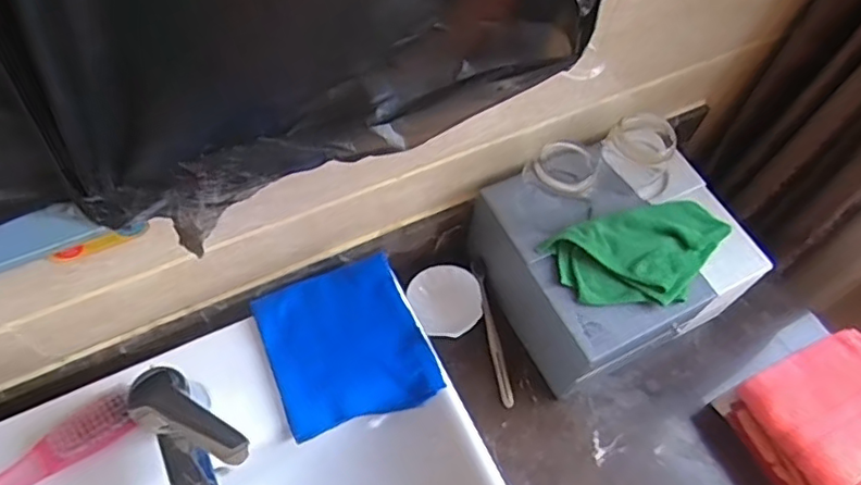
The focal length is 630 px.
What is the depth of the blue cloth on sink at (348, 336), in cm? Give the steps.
Opposite edges: (273, 375), (418, 323)
True size ≈ 15.1 cm
Size in pixels = √((418 - 273)² + (375 - 323)²) = 154 px
Distance from the camera = focal length · true size / size in pixels = 630 · 15.1 / 154 = 61.8 cm
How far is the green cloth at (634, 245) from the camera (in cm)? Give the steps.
Opposite edges: (538, 252), (730, 225)
True size ≈ 21.0 cm
Size in pixels = √((730 - 538)² + (252 - 225)²) = 194 px
Distance from the camera = focal length · true size / size in pixels = 630 · 21.0 / 194 = 68.2 cm
